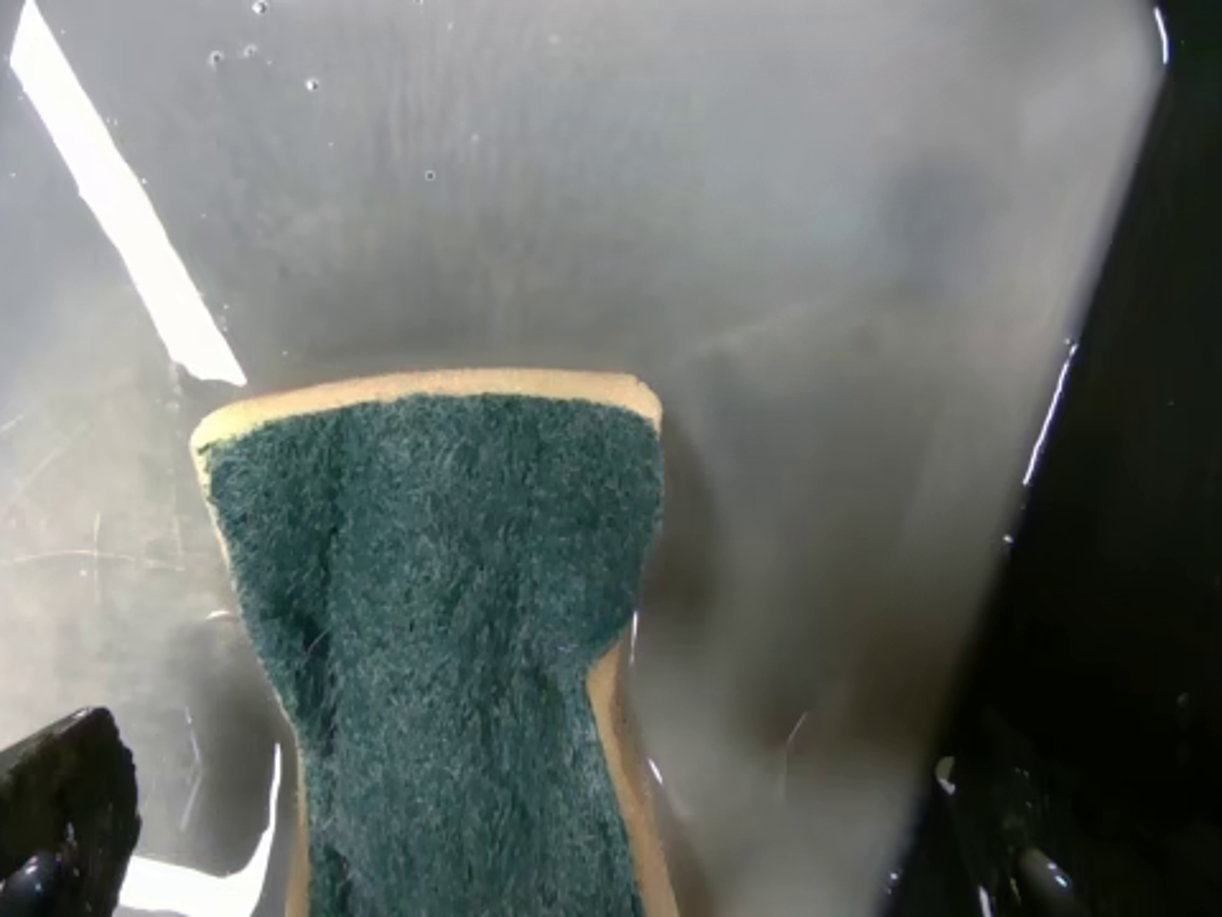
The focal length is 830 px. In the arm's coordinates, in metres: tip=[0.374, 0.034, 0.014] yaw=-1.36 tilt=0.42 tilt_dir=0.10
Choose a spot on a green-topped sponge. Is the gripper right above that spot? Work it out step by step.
Green-topped sponge: at (428, 640)
Where the gripper would land: (535, 752)
Error right in the picture ≈ -0.012 m
Error up in the picture ≈ 0.014 m
Picture right, in the arm's axes = (cos(yaw), sin(yaw)) = (cos(-1.36), sin(-1.36)) = (0.209, -0.978)
Picture up, in the arm's axes = (-sin(yaw), cos(yaw)) = (0.978, 0.209)
Move = error right * picture right + error up * picture up = -0.012 * (0.209, -0.978) + 0.014 * (0.978, 0.209) = (0.011, 0.015) m
New position = tip + move = (0.374, 0.034) + (0.011, 0.015) = (0.385, 0.049) m
Length of the move = sqrt(0.011^2 + 0.015^2) = 0.019 m
Lined up (within 0.02 m)? 0.019 < 0.02, so yes
